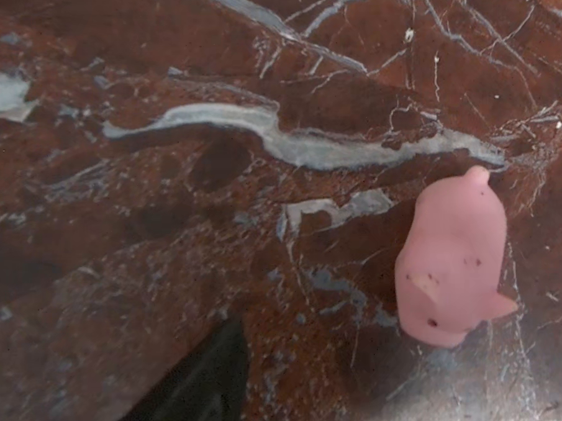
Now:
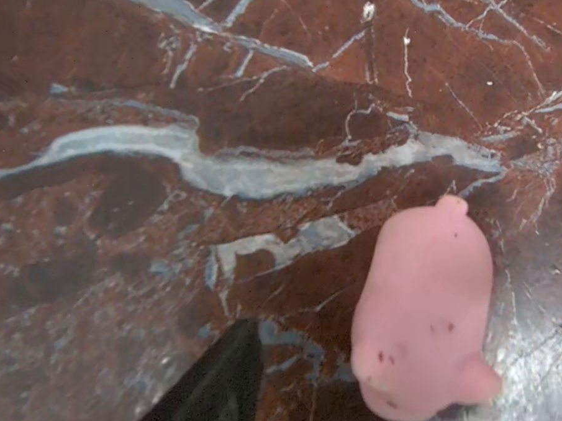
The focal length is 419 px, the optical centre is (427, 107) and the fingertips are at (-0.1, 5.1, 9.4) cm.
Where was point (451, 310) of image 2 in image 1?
[478, 250]
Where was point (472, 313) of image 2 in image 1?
[493, 255]
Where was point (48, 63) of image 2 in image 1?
[168, 51]
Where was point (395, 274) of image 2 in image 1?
[436, 220]
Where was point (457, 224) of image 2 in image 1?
[483, 186]
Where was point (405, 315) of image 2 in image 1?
[446, 249]
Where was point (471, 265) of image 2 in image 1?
[492, 218]
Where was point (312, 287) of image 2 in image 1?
[359, 245]
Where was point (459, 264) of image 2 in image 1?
[484, 216]
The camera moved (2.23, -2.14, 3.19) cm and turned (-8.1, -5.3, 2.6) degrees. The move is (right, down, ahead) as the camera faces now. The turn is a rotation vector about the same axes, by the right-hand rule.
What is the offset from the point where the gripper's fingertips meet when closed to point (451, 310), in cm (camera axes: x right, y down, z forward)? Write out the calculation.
In image 1: (478, 250)
Lens distortion: small
Corrected for the turn = (478, 250) rotated by (8.1, 5.3, -2.6) degrees = (520, 185)
Shift in y = 185 - 310 = -125 px
Pixels from centre = 185 - 107 = 78 px
Depth = (focal length * move down - pixels from centre * move ahead) / shift = (419 * (-2.14) - 78 * 3.19) / (-125) = (-896.66 - 248.82) / (-125) = -1145.48 / (-125) = 9.2 cm
Right of the camera ≈ 0.5 cm
Down from the camera ≈ 4.2 cm
Offset = (right, down, depth) - fingertips = (0.5, 4.2, 9.2) - (-0.1, 5.1, 9.4) = (0.6, -0.9, -0.2) cm
Between the fingers? yes
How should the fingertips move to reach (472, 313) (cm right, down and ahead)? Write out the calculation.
In image 1: (493, 255)
Lens distortion: small
Corrected for the turn = (493, 255) rotated by (8.1, 5.3, -2.6) degrees = (535, 189)
Shift in y = 189 - 313 = -124 px
Pixels from centre = 189 - 107 = 82 px
Depth = (focal length * move down - pixels from centre * move ahead) / shift = (419 * (-2.14) - 82 * 3.19) / (-124) = (-896.66 - 261.58) / (-124) = -1158.24 / (-124) = 9.3 cm
Right of the camera ≈ 1.0 cm
Down from the camera ≈ 4.3 cm
Offset = (right, down, depth) - fingertips = (1.0, 4.3, 9.3) - (-0.1, 5.1, 9.4) = (1.1, -0.8, -0.1) cm
Between the fingers? yes
